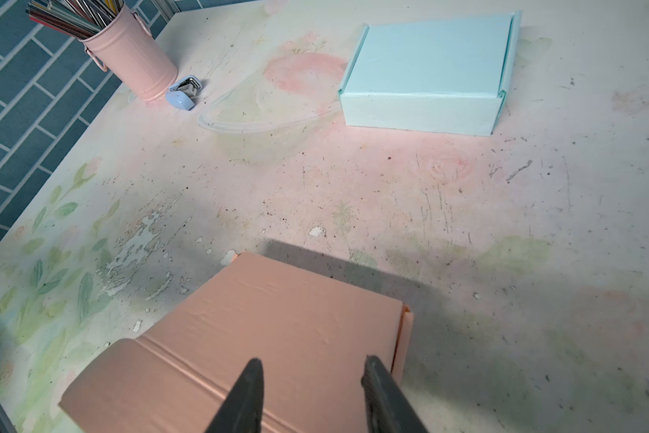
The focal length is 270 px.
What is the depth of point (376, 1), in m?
0.408
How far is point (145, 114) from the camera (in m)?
0.494
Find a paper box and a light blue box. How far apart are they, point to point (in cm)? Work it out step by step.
Paper box: at (272, 318), depth ≈ 18.0 cm
Light blue box: at (428, 53), depth ≈ 27.0 cm
Gap in the image plane ≈ 26.3 cm
Depth gap = 27.0 − 18.0 = 9.0 cm
Straight-line distance = √(gap in the image plane² + depth gap²) = √(26.3² + 9.0²) = 27.8 cm
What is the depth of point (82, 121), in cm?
59.4
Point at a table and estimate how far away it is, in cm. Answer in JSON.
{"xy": [456, 200], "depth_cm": 24.2}
